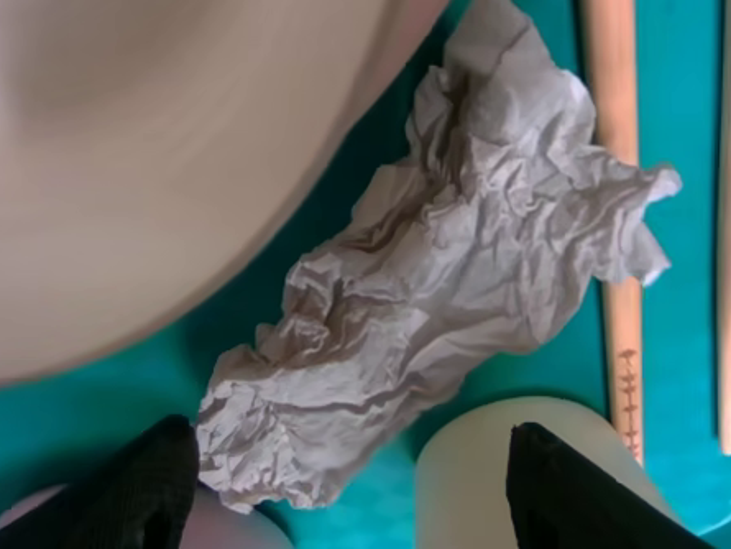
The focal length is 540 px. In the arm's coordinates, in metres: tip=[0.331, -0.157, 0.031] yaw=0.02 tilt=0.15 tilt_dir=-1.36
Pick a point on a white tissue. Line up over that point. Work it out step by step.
White tissue: at (496, 219)
Where the gripper would land: (348, 394)
Gap right in the picture ≈ 0.025 m
Gap up in the picture ≈ 0.036 m
Picture right, in the arm's axes = (cos(yaw), sin(yaw)) = (cos(0.02), sin(0.02)) = (1.000, 0.020)
Picture up, in the arm's axes = (-sin(yaw), cos(yaw)) = (-0.020, 1.000)
Move = gap right * picture right + gap up * picture up = 0.025 * (1.000, 0.020) + 0.036 * (-0.020, 1.000) = (0.024, 0.036) m
Goal = tip + move = (0.331, -0.157) + (0.024, 0.036) = (0.355, -0.121) m
Distance to move = sqrt(0.024^2 + 0.036^2) = 0.043 m
Lined up already (within 0.02 m)? 0.043 >= 0.02, so no
